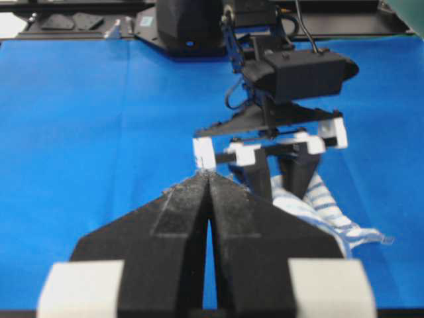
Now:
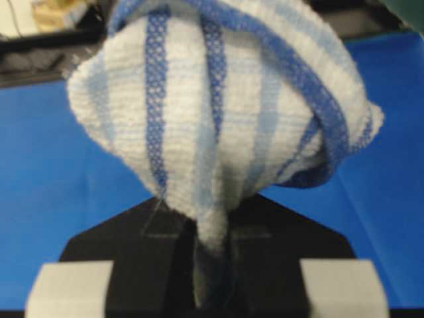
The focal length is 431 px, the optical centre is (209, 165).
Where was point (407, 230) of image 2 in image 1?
[388, 184]
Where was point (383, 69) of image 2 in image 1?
[386, 64]
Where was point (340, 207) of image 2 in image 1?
[335, 162]
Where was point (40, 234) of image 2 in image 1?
[78, 153]
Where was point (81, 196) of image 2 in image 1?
[114, 129]
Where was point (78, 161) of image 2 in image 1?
[113, 103]
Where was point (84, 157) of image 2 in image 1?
[119, 100]
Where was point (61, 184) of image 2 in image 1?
[97, 118]
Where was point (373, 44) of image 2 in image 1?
[380, 43]
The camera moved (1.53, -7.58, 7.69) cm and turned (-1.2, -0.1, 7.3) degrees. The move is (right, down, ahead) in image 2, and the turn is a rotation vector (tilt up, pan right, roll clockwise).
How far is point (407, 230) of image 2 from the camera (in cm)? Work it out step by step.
Same point in image 1: (388, 184)
Lens distortion: small
Without the rotation = (388, 184) rotated by (1.2, 0.1, -7.3) degrees = (389, 152)
Parallax in y = 152 - 230 = -78 px
Pixels from centre = 152 - 165 = -13 px
Depth = (focal length * move down - pixels from centre * move ahead) / parallax = (431 * (-7.58) - (-13) * 7.69) / (-78) = (-3266.98 - (-99.97)) / (-78) = -3167.01 / (-78) = 40.6 cm
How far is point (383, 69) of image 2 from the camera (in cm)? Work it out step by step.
Same point in image 1: (386, 64)
Lens distortion: small
Without the rotation = (386, 64) rotated by (1.2, 0.1, -7.3) degrees = (373, 32)
Parallax in y = 32 - 69 = -37 px
Pixels from centre = 32 - 165 = -133 px
Depth = (focal length * move down - pixels from centre * move ahead) / parallax = (431 * (-7.58) - (-133) * 7.69) / (-37) = (-3266.98 - (-1022.77)) / (-37) = -2244.21 / (-37) = 60.7 cm
